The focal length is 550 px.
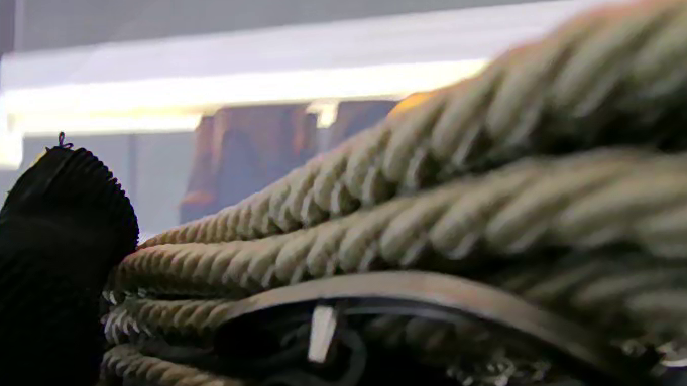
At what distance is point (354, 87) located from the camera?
382mm

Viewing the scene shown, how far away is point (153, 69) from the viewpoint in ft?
1.462

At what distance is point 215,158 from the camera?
419 mm

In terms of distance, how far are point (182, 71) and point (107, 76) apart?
0.254ft

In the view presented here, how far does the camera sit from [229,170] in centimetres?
41.3

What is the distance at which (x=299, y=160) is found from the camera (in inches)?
15.45

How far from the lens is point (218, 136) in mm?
420

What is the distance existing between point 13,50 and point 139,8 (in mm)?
150

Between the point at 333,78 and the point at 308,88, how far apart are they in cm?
2.0

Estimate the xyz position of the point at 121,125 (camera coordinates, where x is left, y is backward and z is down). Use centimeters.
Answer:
(18.5, -45.5, -5.5)

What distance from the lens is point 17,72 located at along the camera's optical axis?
0.504m

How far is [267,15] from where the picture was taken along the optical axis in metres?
0.411

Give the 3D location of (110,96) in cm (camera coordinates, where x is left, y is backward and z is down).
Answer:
(19.6, -46.2, -8.0)

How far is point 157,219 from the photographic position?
43.7cm

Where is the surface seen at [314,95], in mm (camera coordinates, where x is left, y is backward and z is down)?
(21, -392, -67)
